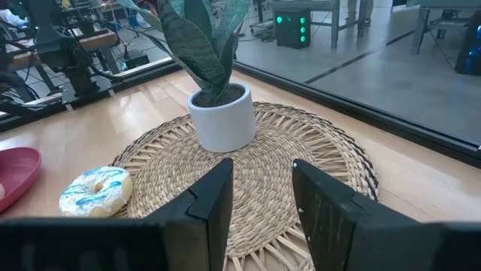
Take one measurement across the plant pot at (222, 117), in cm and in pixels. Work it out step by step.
True size ≈ 9.0 cm
Edges: (194, 125), (253, 112)
Size in the image = √((253 − 194)² + (125 − 112)²) = 60 px
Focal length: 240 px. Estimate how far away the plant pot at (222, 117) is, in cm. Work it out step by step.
Distance = focal length × true size / size in the image = 240 × 9.0 / 60 = 36.0 cm
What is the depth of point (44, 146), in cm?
49.2
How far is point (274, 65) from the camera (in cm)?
267.1
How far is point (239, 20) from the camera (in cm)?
29.7
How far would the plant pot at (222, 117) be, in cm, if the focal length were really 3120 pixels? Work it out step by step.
Distance = focal length × true size / size in the image = 3120 × 9.0 / 60 = 468.0 cm
